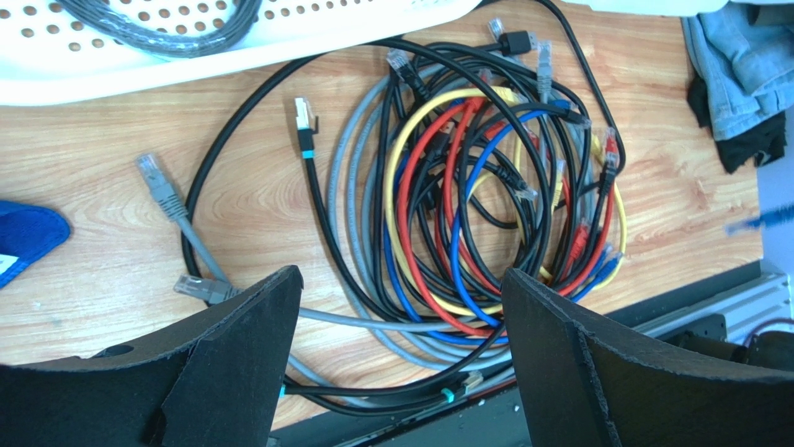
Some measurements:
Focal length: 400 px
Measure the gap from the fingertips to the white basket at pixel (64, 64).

9.5 in

